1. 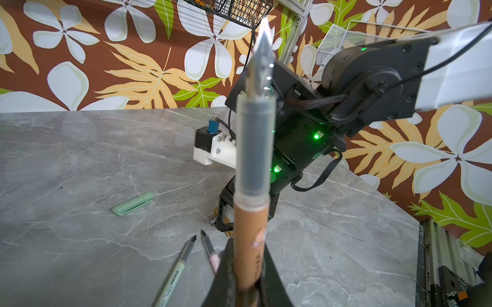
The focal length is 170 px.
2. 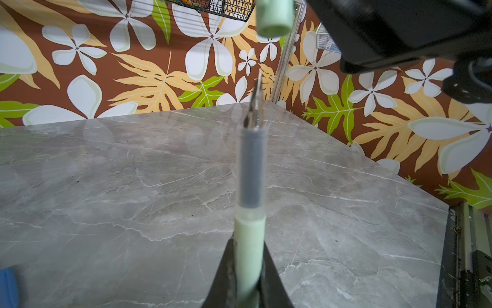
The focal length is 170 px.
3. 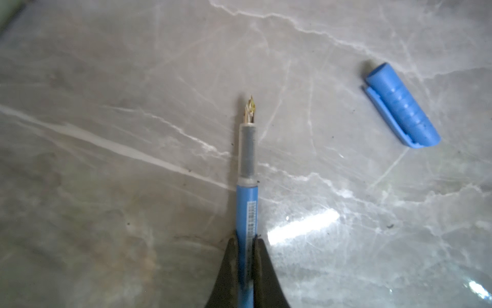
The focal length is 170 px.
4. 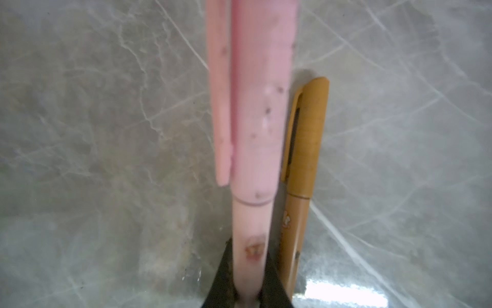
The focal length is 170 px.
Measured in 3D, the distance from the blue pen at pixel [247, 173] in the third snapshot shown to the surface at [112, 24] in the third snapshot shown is 0.102 m.
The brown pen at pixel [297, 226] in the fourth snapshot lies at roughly 0.089 m from the camera.
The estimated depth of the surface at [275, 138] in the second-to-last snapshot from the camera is 0.103 m.
